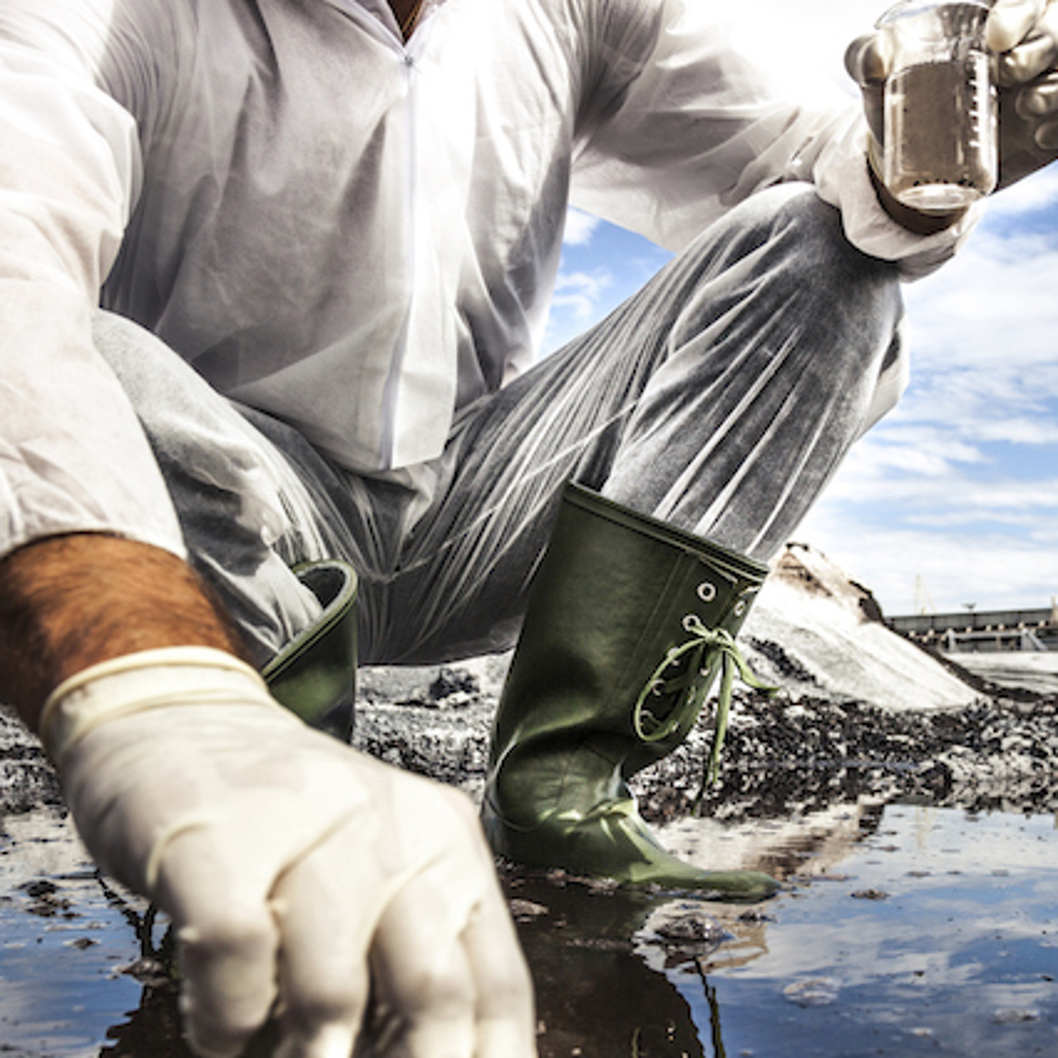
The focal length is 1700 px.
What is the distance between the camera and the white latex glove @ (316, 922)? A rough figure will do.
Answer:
55 cm.
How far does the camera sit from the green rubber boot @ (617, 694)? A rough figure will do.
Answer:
107 cm.
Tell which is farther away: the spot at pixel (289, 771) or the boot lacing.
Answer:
The boot lacing.
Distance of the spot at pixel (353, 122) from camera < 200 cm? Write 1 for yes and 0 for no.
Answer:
1
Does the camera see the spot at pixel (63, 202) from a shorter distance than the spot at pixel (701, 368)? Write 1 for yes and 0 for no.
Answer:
1
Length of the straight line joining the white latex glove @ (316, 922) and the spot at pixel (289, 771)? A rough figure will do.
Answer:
5 cm.
